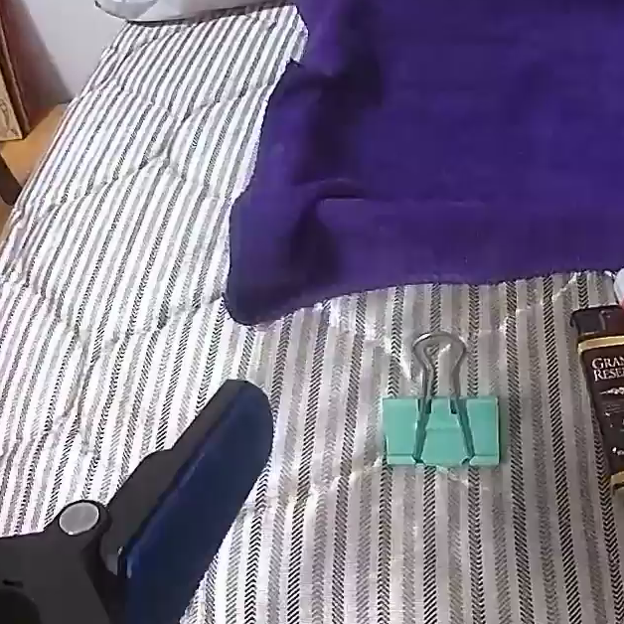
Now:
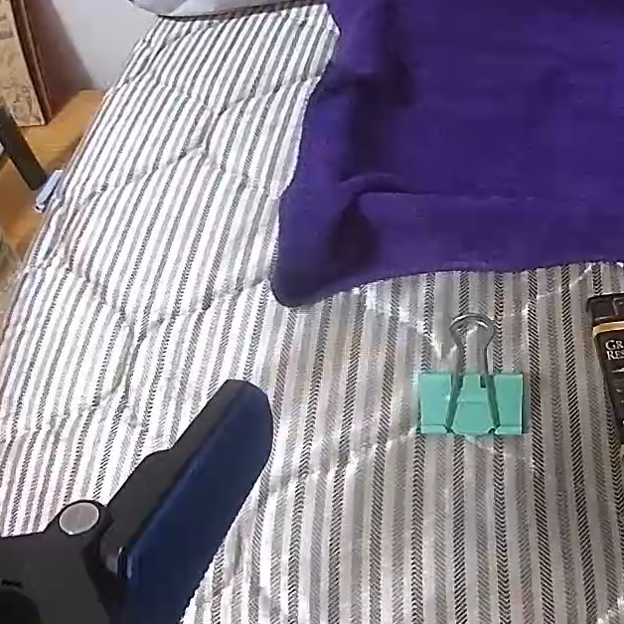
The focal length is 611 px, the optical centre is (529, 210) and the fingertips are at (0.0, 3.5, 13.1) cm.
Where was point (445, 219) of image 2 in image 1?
[413, 226]
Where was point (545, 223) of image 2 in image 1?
[523, 228]
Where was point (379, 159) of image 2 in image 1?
[343, 164]
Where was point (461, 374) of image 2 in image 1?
[431, 398]
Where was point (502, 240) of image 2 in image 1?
[475, 248]
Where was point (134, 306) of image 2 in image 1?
[89, 324]
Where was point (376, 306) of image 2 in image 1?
[340, 324]
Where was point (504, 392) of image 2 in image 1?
[478, 419]
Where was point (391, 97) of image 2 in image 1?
[360, 99]
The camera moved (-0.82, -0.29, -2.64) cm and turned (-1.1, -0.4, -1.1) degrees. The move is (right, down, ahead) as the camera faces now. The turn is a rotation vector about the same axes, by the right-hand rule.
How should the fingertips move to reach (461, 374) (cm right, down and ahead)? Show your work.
In image 1: (431, 398)
Lens distortion: small
Without the rotation = (431, 398) rotated by (1.1, 0.4, 1.1) degrees = (432, 383)
Disparity in x = 432 - 461 = -29 px
Pixels from centre = 432 - 529 = -97 px
Depth = (focal length * move right - pixels from centre * move ahead) / disparity = (611 * (-0.82) - (-97) * (-2.64)) / (-29) = (-501.02 - 256.08) / (-29) = -757.1 / (-29) = 26.1 cm
Right of the camera ~ -3.0 cm
Down from the camera ~ 7.2 cm
From the fingertips = (right, down, depth) - fingertips = (-3.0, 7.2, 26.1) - (0.0, 3.5, 13.1) = (-3.0, 3.7, 13.0) cm
Between the fingers? no
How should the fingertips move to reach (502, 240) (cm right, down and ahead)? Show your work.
In image 1: (475, 248)
Lens distortion: small
Without the rotation = (475, 248) rotated by (1.1, 0.4, 1.1) degrees = (479, 235)
Disparity in x = 479 - 502 = -23 px
Pixels from centre = 479 - 529 = -50 px
Depth = (focal length * move right - pixels from centre * move ahead) / disparity = (611 * (-0.82) - (-50) * (-2.64)) / (-23) = (-501.02 - 132) / (-23) = -633.02 / (-23) = 27.5 cm
Right of the camera = (x - centre x) * depth / focal length = (502 - 529) * 27.5 / 611 = -1.2 cm
Down from the camera = (y - centre y) * depth / focal length = (240 - 210) * 27.5 / 611 = 1.4 cm
From the fingertips = (right, down, depth) - fingertips = (-1.2, 1.4, 27.5) - (0.0, 3.5, 13.1) = (-1.2, -2.1, 14.4) cm
Between the fingers? no
